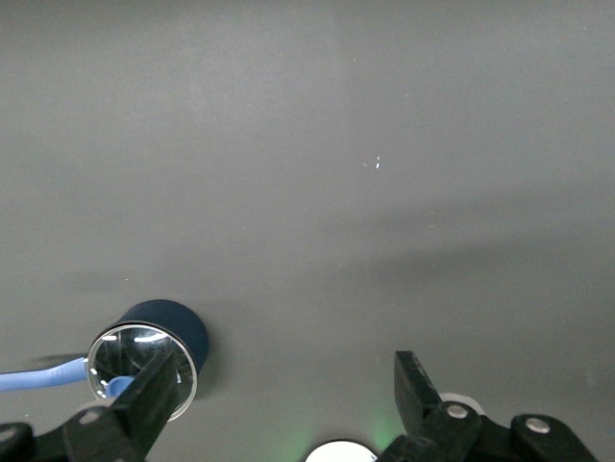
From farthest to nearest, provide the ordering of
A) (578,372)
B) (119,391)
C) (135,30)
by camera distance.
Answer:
(578,372) > (119,391) > (135,30)

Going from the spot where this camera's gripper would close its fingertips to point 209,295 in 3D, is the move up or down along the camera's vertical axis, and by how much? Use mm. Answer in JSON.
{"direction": "down", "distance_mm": 37}

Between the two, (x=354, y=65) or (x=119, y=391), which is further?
(x=119, y=391)

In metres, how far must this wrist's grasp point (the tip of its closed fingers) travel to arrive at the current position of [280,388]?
0.549

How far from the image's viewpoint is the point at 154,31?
50.7 centimetres

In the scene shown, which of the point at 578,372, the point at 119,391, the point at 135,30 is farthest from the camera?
the point at 578,372

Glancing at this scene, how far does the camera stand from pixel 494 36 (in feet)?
1.627

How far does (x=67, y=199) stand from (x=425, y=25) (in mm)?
586

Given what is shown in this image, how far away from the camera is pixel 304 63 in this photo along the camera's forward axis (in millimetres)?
513

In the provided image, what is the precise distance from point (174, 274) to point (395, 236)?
36.3 centimetres

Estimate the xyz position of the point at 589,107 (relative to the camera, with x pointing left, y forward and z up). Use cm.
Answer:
(-39.1, 51.8, 17.9)

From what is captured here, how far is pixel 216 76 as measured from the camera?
20.54 inches

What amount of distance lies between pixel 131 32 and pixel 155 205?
243mm

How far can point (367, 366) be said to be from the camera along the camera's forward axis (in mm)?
649

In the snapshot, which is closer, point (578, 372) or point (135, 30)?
point (135, 30)

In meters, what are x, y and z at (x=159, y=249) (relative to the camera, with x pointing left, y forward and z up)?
(0.243, 0.599, -0.024)

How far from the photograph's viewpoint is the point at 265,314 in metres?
0.626

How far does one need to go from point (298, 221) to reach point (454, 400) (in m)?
0.479

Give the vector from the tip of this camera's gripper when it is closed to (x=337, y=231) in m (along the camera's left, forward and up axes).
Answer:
(-0.053, 0.417, 0.068)

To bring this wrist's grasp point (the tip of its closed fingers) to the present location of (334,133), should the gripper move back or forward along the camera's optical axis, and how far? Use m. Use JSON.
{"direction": "forward", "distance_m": 0.375}

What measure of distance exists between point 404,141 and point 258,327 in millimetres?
382

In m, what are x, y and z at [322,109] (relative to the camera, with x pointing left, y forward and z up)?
(-0.017, 0.530, 0.179)

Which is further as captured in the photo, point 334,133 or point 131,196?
point 131,196

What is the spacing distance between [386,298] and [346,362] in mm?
138

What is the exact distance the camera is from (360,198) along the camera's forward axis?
1.856 ft

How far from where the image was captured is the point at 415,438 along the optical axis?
0.088m

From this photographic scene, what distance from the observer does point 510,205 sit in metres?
0.561
